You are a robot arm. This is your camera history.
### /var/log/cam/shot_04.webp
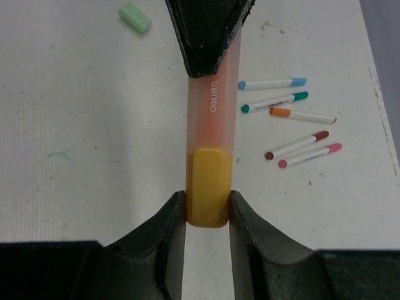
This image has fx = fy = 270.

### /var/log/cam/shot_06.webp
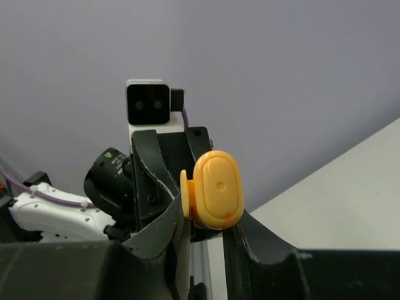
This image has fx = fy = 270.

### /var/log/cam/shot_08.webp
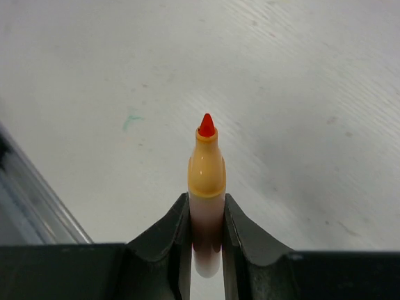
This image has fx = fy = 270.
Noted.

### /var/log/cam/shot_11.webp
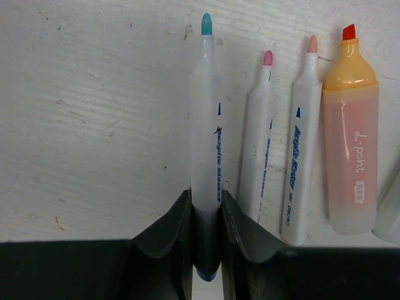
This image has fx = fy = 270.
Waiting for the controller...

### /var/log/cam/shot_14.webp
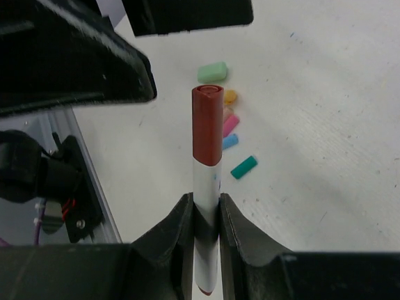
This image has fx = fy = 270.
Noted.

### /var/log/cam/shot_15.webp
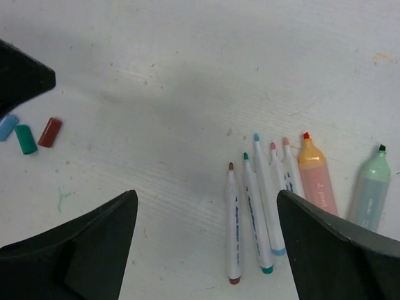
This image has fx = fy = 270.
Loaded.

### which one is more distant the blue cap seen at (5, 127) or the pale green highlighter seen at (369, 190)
Of the blue cap seen at (5, 127) and the pale green highlighter seen at (369, 190), the more distant from the viewpoint is the blue cap.

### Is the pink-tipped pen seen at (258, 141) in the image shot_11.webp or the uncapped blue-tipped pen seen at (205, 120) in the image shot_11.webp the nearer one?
Comparing the pink-tipped pen seen at (258, 141) in the image shot_11.webp with the uncapped blue-tipped pen seen at (205, 120) in the image shot_11.webp, the nearer to the camera is the uncapped blue-tipped pen.

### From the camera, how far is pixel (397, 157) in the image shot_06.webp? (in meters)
Relative to the camera, pixel (397, 157) in the image shot_06.webp sits at a depth of 0.550 m.

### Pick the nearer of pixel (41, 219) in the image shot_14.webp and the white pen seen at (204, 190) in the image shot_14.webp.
Of the white pen seen at (204, 190) in the image shot_14.webp and pixel (41, 219) in the image shot_14.webp, the one nearer the lens is the white pen seen at (204, 190) in the image shot_14.webp.

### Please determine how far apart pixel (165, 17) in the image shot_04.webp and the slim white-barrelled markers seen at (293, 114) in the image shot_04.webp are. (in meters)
The straight-line distance between pixel (165, 17) in the image shot_04.webp and the slim white-barrelled markers seen at (293, 114) in the image shot_04.webp is 0.239 m.

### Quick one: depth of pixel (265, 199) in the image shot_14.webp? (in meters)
The distance from the camera to pixel (265, 199) in the image shot_14.webp is 0.288 m.

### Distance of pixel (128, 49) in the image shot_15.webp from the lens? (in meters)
The camera sees pixel (128, 49) in the image shot_15.webp at a depth of 0.278 m.

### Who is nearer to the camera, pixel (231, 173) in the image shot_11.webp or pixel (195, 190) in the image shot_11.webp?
Of pixel (231, 173) in the image shot_11.webp and pixel (195, 190) in the image shot_11.webp, nearest the camera position is pixel (195, 190) in the image shot_11.webp.

